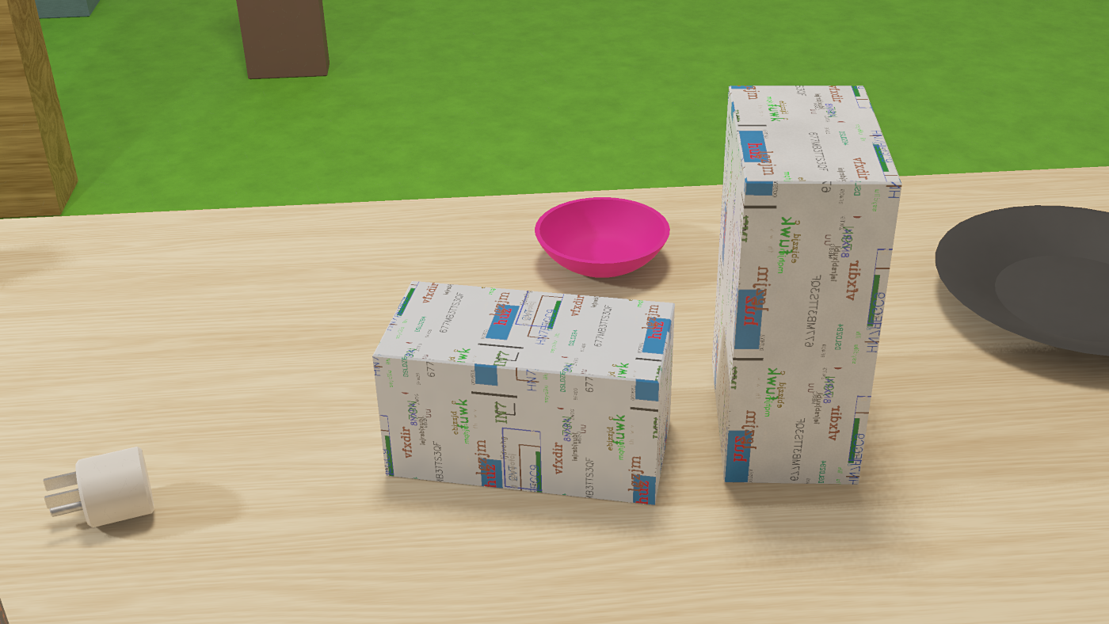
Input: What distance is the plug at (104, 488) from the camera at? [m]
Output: 0.580
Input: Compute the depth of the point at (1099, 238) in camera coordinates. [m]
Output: 0.779
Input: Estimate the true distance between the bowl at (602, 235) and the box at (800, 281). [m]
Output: 0.266
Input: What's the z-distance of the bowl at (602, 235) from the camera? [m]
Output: 0.804
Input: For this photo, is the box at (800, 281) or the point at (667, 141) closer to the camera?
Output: box at (800, 281)
